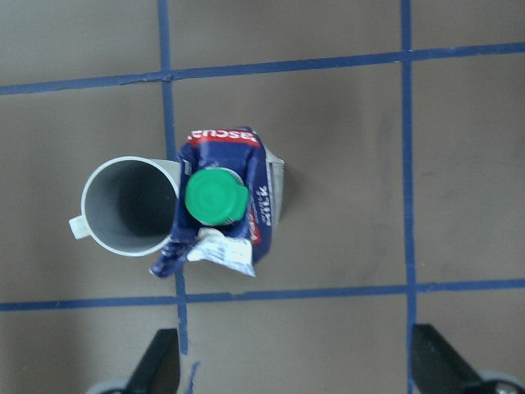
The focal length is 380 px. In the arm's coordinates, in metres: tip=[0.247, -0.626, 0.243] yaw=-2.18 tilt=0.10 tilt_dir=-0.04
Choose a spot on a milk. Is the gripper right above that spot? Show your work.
Milk: pixel (222, 213)
Going straight down, the gripper lands at: (290, 248)
Error right in the picture ≈ -0.036 m
Error up in the picture ≈ 0.049 m
Picture right, in the arm's axes = (cos(yaw), sin(yaw)) = (cos(-2.18), sin(-2.18)) = (-0.572, -0.820)
Picture up, in the arm's axes = (-sin(yaw), cos(yaw)) = (0.820, -0.572)
Move = error right · picture right + error up · picture up = -0.036 · (-0.572, -0.820) + 0.049 · (0.820, -0.572) = (0.061, 0.001) m
New position = tip + move = (0.247, -0.626) + (0.061, 0.001) = (0.308, -0.625) m
Length of the move = √(0.061² + 0.001²) = 0.061 m
Lined up (within 0.02 m)? 0.061 ≥ 0.02, so no
